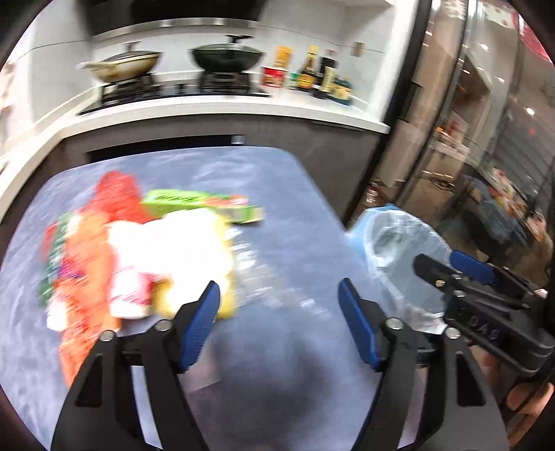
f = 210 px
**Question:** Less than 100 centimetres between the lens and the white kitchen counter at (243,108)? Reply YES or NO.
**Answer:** YES

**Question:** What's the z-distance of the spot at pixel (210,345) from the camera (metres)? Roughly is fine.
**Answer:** about 0.18 metres

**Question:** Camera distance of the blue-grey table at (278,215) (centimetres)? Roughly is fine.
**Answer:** about 33 centimetres

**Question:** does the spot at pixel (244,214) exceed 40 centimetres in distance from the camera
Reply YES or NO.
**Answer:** NO

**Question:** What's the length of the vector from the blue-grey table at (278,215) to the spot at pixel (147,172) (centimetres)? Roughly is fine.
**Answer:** about 28 centimetres

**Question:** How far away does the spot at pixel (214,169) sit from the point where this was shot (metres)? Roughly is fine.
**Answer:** about 0.39 metres

